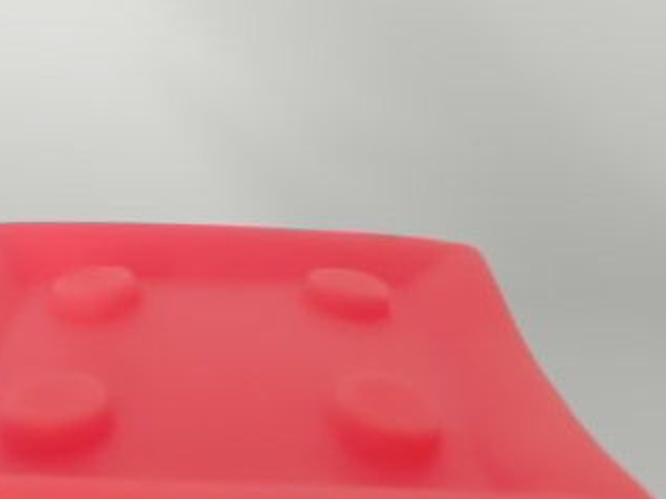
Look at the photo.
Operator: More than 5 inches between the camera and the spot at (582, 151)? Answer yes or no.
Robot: yes
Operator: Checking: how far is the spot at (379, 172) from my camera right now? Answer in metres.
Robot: 0.239 metres
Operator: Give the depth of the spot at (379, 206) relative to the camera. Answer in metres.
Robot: 0.241 metres
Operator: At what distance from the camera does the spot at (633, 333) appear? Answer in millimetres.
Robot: 256 millimetres
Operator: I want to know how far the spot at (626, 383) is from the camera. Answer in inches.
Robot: 10.2 inches
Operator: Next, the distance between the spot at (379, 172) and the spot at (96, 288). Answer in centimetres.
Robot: 15.5 centimetres
